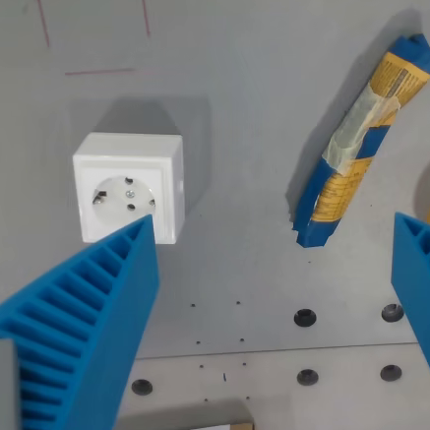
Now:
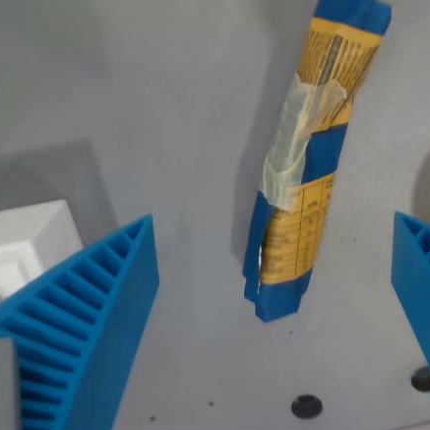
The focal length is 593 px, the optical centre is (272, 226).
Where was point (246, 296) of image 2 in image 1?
[294, 226]
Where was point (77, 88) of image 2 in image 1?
[215, 60]
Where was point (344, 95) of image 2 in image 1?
[398, 108]
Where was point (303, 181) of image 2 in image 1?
[356, 157]
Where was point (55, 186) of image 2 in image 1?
[177, 124]
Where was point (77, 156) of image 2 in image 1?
[199, 107]
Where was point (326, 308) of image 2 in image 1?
[338, 249]
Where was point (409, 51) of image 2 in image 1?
out of view
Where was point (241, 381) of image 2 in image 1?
[265, 290]
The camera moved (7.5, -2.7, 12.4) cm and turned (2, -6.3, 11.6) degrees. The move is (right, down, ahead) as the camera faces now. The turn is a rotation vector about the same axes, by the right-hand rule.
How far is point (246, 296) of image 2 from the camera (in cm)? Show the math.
Match in image 1: (294, 226)
Lens distortion: small
Without the rotation = (294, 226) rotated by (-2, 6.3, -11.6) degrees = (361, 236)
Shift in x = 361 - 246 = 115 px
Pixels from centre = 361 - 272 = 89 px
Depth = (focal length · move right - pixels from centre · move ahead) / shift = (593 · 7.5 - 89 · 12.4) / 115 = (4447.5 - 1103.6) / 115 = 3343.9 / 115 = 29.1 cm
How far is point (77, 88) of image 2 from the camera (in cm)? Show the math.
Match in image 1: (215, 60)
Lens distortion: small
Without the rotation = (215, 60) rotated by (-2, 6.3, -11.6) degrees = (251, 91)
Shift in x = 251 - 77 = 174 px
Pixels from centre = 251 - 272 = -21 px
Depth = (focal length · move right - pixels from centre · move ahead) / shift = (593 · 7.5 - (-21) · 12.4) / 174 = (4447.5 - (-260.4)) / 174 = 4707.9 / 174 = 27.1 cm
